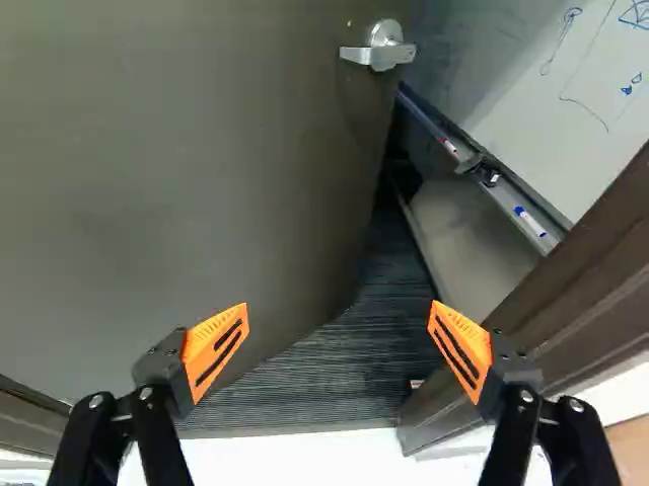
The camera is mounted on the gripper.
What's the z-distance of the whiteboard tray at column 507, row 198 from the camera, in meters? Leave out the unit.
0.740
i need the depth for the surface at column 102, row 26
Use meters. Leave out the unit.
0.252
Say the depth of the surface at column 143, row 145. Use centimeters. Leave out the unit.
34.4
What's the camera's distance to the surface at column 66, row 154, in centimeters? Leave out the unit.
29.9
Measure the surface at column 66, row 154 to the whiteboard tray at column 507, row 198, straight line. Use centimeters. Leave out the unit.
98.3
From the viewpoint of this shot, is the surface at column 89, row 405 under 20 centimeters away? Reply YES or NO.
YES
